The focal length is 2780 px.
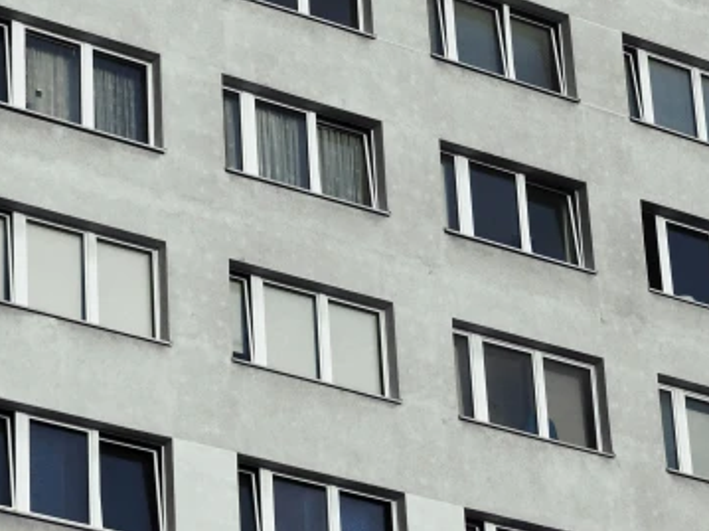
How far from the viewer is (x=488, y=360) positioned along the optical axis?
43.1m

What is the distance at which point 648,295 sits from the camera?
149ft

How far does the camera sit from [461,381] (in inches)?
1678

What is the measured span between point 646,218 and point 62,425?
41.5 ft

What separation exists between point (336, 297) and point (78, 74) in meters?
5.11

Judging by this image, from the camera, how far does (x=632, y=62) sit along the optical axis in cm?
4784

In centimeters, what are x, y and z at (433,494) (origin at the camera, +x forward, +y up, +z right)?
(4096, -337, 116)

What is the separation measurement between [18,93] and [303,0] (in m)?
5.87

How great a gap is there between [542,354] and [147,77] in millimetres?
7764

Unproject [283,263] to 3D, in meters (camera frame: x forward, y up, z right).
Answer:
(40.97, 0.03, -1.05)

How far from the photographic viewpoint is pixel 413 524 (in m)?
40.5

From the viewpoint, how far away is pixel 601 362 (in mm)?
44176

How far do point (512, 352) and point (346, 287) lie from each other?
342cm

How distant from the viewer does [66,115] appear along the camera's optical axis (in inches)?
1584

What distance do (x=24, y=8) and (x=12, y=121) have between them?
1873 mm

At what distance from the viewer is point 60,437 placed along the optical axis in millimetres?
37887

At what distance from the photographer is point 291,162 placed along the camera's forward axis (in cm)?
4231

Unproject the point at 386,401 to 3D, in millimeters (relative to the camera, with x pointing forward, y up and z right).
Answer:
(41180, -2014, 467)
